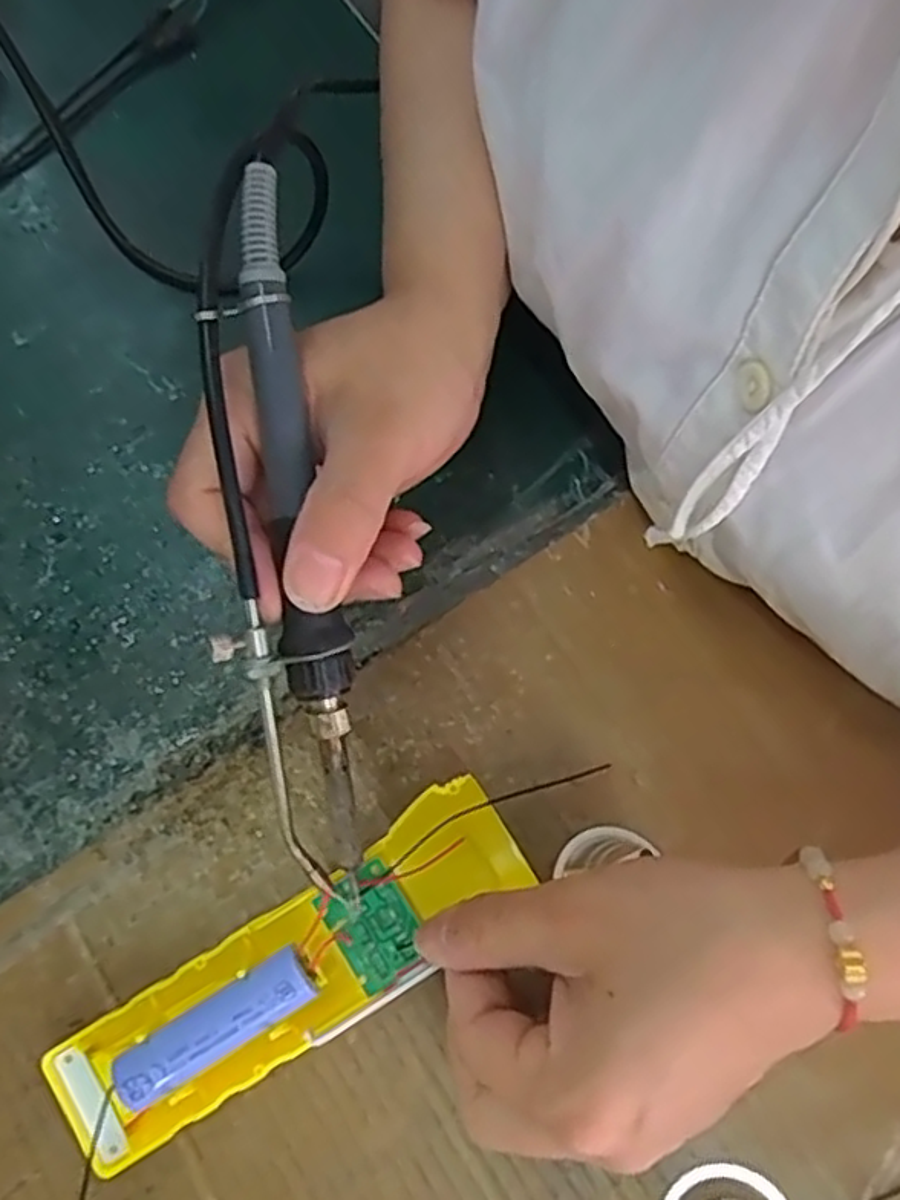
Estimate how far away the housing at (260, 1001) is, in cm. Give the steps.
Edge pixels: (70, 1129), (506, 828)
Actual size across the view: about 16.5 cm
Size in the image = sqrt((506 - 70)^2 + (1129 - 828)^2) = 530 px
Focal length: about 880 px
Depth = focal length * actual size / size in the image = 880 * 16.5 / 530 = 27.4 cm
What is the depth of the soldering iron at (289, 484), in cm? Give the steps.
Edge pixels: (228, 175), (345, 896)
Actual size across the view: about 20.9 cm
Size in the image = sqrt((345 - 228)^2 + (896 - 175)^2) = 730 px
Depth = focal length * actual size / size in the image = 880 * 20.9 / 730 = 25.2 cm
